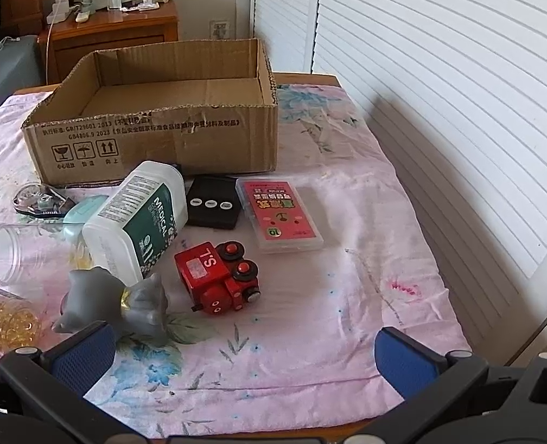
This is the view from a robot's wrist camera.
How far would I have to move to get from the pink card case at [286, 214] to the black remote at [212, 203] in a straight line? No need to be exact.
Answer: 7 cm
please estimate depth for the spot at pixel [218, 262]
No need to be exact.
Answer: 29 cm
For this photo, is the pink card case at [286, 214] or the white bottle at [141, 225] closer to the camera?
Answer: the white bottle
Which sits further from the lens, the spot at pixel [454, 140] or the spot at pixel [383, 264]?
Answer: the spot at pixel [454, 140]
